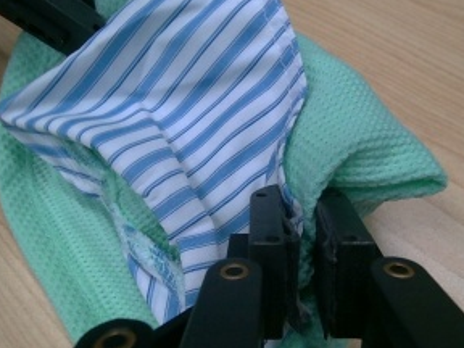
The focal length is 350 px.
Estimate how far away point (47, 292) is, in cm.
11.7
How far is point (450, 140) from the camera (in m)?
0.146
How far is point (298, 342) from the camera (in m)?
0.090
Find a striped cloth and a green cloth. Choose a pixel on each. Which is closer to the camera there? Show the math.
Striped cloth: pixel (166, 107), depth ≈ 12.8 cm
Green cloth: pixel (353, 152), depth ≈ 8.8 cm
Compare the depths: 8.8 < 12.8
Closer to the camera: green cloth
